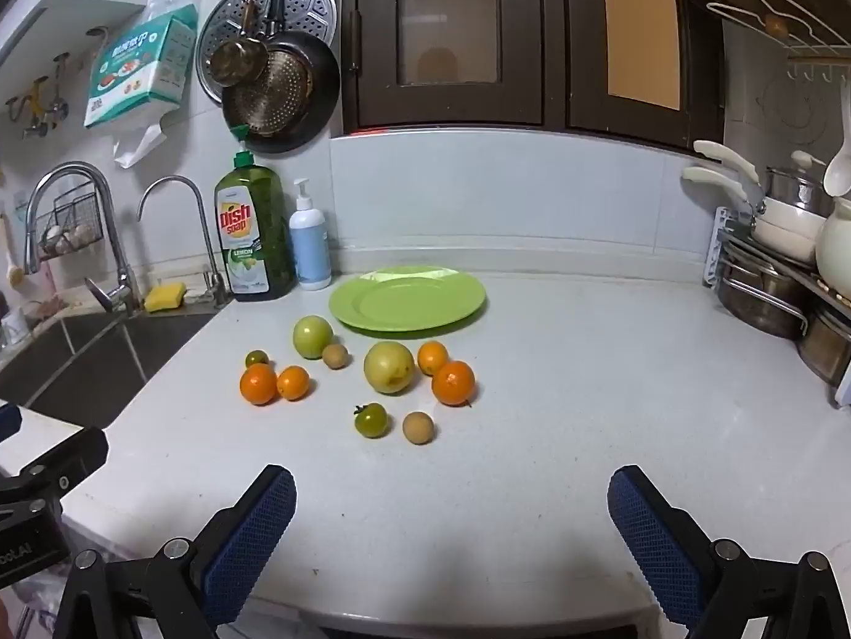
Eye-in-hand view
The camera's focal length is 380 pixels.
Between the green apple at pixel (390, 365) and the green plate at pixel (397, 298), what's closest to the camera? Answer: The green apple
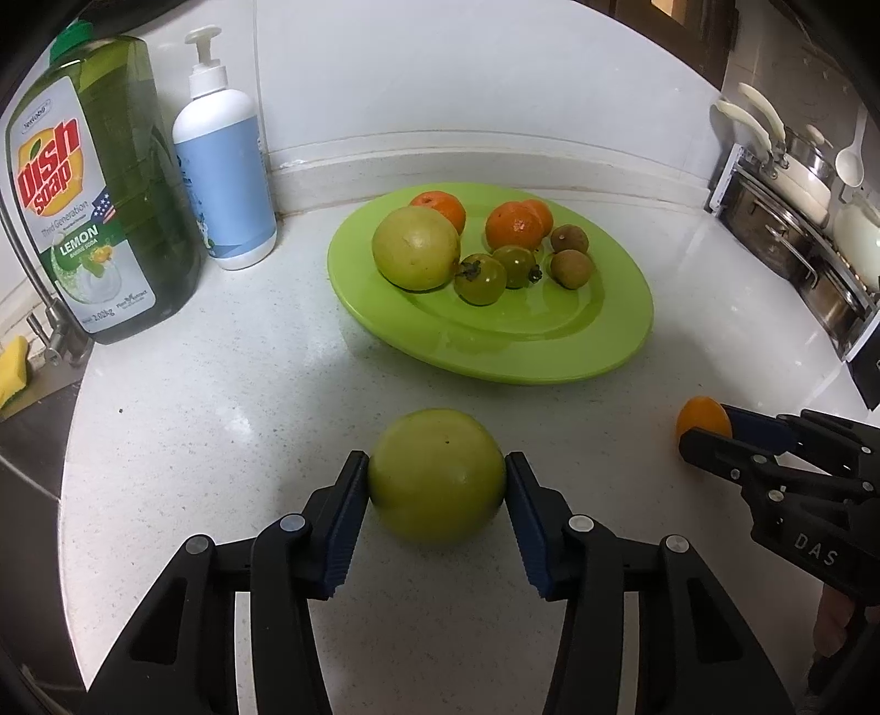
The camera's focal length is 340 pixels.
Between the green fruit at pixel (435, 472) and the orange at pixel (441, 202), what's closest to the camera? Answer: The green fruit
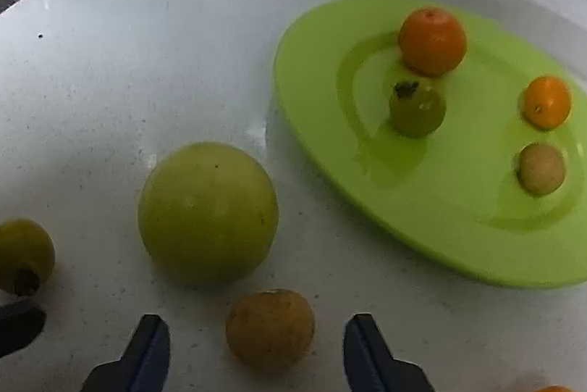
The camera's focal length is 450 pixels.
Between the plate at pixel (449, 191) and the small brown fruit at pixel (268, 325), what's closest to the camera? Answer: The small brown fruit
